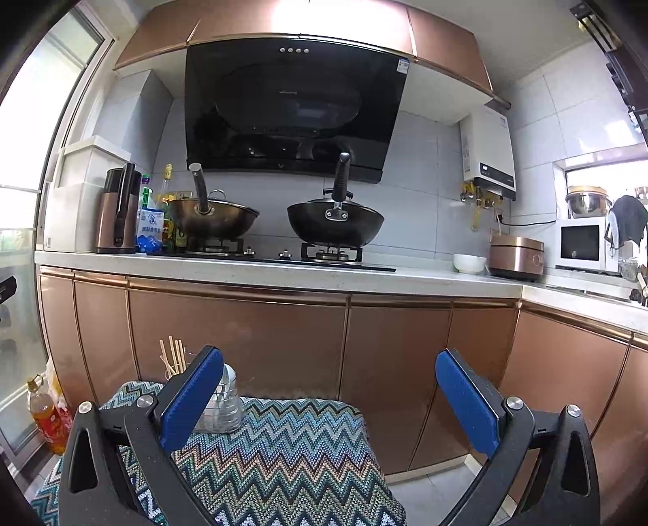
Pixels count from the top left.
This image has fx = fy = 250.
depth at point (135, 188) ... 21.9 inches
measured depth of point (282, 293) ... 21.4 inches
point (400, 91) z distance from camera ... 30.2 inches
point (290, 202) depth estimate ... 42.8 inches
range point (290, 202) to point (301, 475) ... 40.4 inches
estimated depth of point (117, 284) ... 18.9 inches
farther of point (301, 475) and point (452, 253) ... point (452, 253)
